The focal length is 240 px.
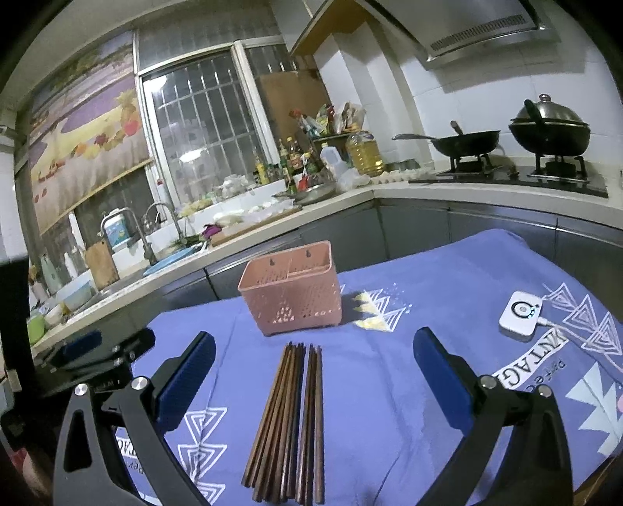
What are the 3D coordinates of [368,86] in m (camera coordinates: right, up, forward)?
(0.321, 1.046, 1.082)

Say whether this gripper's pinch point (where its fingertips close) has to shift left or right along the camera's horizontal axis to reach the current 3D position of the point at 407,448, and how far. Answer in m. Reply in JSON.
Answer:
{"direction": "right", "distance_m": 0.093}

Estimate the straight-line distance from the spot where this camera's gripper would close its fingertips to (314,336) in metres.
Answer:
0.272

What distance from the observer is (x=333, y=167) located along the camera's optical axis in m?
1.183

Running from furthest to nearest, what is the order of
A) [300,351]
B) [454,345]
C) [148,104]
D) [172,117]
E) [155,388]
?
1. [172,117]
2. [148,104]
3. [300,351]
4. [454,345]
5. [155,388]

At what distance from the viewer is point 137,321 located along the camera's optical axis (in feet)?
2.378

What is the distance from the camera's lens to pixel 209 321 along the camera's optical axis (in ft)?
1.773

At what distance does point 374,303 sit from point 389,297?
0.030m

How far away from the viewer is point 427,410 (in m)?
0.206

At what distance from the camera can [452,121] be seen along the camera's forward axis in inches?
20.91

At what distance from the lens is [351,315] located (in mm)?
414

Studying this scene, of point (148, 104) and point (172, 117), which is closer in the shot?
point (148, 104)

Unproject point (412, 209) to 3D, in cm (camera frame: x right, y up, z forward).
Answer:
(36.2, 20.8, 80.7)

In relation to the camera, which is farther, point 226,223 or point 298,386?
point 226,223

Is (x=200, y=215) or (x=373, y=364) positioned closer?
(x=373, y=364)

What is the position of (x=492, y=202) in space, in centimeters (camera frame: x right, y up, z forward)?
(47.0, 16.9, 48.5)

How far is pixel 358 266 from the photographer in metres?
1.028

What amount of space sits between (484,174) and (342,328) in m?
0.666

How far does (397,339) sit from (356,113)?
1286mm

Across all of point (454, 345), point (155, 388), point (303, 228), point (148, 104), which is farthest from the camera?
point (148, 104)

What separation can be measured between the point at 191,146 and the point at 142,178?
39.2 cm

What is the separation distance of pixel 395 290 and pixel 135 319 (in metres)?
0.901

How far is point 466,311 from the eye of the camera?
1.041ft

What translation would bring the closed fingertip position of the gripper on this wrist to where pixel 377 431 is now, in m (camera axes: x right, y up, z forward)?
(0.068, -0.141, 0.077)

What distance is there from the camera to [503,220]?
47.8cm

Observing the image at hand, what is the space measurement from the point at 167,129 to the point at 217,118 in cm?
35.0

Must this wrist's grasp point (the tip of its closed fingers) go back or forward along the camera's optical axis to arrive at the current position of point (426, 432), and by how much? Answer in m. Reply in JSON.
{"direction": "forward", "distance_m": 0.054}
